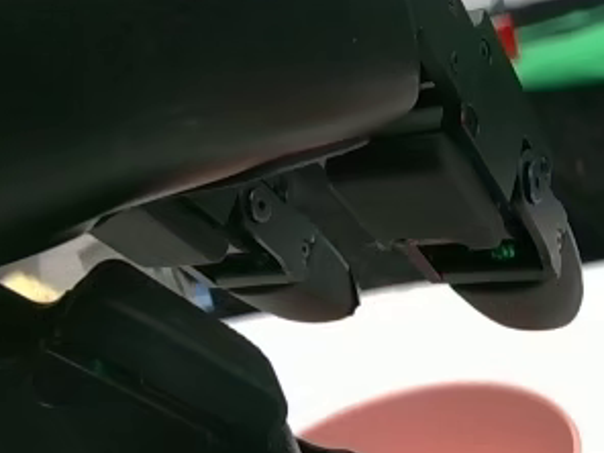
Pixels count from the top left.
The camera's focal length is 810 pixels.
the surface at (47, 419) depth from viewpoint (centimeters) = 8.5
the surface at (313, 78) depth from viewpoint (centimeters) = 8.3
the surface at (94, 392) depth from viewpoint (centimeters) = 8.6
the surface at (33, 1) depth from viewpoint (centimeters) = 6.7
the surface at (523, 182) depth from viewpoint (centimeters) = 12.7
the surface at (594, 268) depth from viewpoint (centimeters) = 50.1
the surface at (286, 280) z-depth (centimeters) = 15.5
